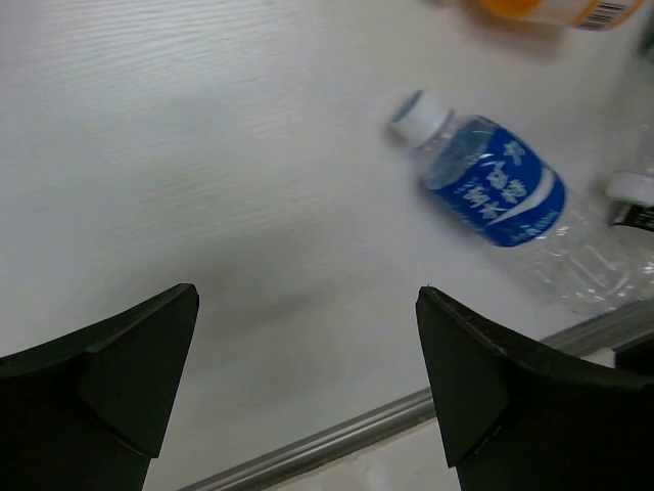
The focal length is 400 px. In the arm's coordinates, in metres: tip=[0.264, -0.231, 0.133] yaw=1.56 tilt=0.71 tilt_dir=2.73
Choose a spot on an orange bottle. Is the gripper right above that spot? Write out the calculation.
Orange bottle: pixel (596, 19)
Going straight down, the gripper lands at: (253, 231)
Error right in the image: about 0.197 m
Error up in the image: about 0.126 m
Image right, in the arm's axes = (cos(yaw), sin(yaw)) = (cos(1.56), sin(1.56)) = (0.011, 1.000)
Image up, in the arm's axes = (-sin(yaw), cos(yaw)) = (-1.000, 0.011)
Move = error right * image right + error up * image up = 0.197 * (0.011, 1.000) + 0.126 * (-1.000, 0.011) = (-0.124, 0.198) m
New position = tip + move = (0.264, -0.231) + (-0.124, 0.198) = (0.140, -0.033) m
Length of the move = sqrt((-0.124)^2 + 0.198^2) = 0.234 m
Lined up (within 0.02 m)? 0.234 >= 0.02, so no
